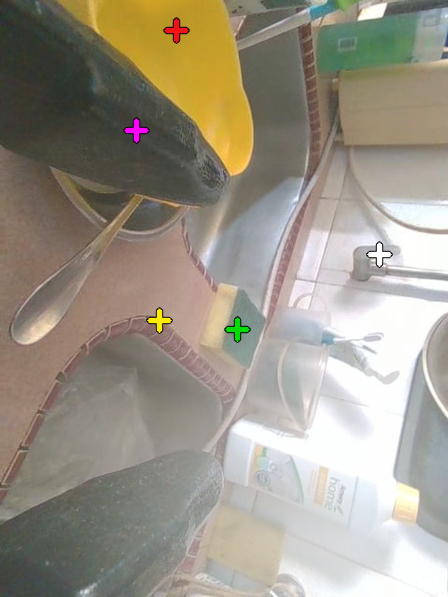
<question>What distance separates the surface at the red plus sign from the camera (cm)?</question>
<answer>19 cm.</answer>
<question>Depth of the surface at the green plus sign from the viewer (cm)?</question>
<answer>38 cm.</answer>
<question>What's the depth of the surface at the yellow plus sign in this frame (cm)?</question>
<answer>29 cm.</answer>
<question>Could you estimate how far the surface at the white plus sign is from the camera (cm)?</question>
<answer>56 cm.</answer>
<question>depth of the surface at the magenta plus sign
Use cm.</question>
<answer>6 cm.</answer>
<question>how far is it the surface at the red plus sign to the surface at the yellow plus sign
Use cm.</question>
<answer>19 cm.</answer>
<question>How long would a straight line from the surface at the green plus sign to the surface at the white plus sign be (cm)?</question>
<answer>30 cm.</answer>
